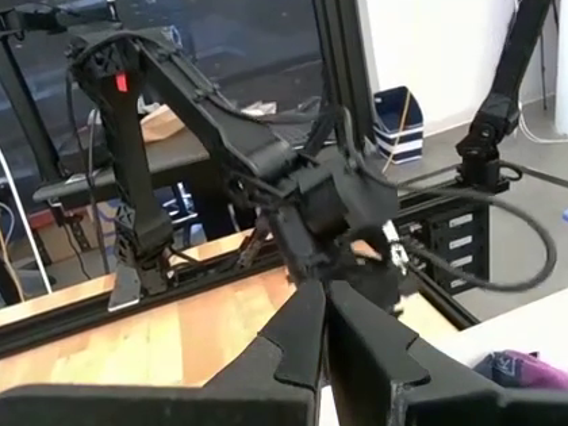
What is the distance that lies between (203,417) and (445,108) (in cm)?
384.5

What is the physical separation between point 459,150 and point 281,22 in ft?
8.341

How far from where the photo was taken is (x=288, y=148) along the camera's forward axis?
43.1 centimetres

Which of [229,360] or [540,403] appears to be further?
[229,360]

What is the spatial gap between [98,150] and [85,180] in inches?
2.96

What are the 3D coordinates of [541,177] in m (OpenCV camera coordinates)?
(1.505, -0.204, 2.596)

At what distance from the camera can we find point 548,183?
8.571 feet

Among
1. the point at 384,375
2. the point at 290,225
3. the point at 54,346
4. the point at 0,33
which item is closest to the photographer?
the point at 384,375

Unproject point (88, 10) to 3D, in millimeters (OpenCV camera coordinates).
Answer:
(-472, -489, 1052)

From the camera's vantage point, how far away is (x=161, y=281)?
704 millimetres

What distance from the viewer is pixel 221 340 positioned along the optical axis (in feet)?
1.954

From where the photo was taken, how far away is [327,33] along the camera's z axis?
622mm

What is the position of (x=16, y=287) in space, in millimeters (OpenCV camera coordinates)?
(-1349, 375, 2146)

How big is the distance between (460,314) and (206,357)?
1.079ft

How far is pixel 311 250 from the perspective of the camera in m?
0.398

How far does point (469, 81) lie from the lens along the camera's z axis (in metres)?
3.523

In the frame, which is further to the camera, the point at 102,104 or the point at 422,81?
the point at 422,81

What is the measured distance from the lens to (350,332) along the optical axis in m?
0.076

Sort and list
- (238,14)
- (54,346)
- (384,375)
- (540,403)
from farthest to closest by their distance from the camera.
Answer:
(238,14), (54,346), (384,375), (540,403)

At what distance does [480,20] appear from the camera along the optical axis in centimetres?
337.3

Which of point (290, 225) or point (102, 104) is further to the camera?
point (102, 104)

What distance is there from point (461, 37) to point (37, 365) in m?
3.585
